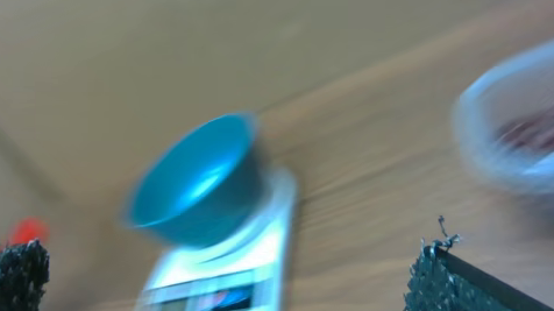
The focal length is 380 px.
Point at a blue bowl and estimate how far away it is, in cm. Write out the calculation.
Pixel: (204, 204)
Edge pixels: (157, 234), (257, 135)
Apparent span = √((257 - 157)² + (234 - 135)²) = 141 px
Real span ≈ 13.3 cm
Depth = focal length · real span / apparent span = 380 · 13.3 / 141 = 35.8 cm
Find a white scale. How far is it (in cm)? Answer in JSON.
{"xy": [211, 295], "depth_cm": 35.2}
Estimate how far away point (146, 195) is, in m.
0.443
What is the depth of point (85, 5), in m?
0.686
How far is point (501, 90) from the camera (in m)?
0.274
